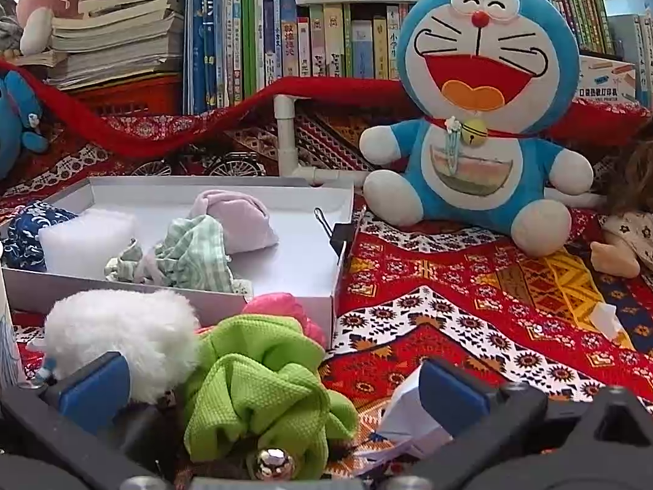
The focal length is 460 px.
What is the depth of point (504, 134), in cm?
35.5
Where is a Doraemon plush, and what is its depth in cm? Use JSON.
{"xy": [486, 56], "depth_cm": 32.5}
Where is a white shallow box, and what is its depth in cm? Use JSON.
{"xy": [302, 267], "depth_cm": 34.0}
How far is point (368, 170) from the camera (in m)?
0.562
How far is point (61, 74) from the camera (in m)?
0.569
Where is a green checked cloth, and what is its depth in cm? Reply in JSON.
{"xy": [254, 380], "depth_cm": 16.1}
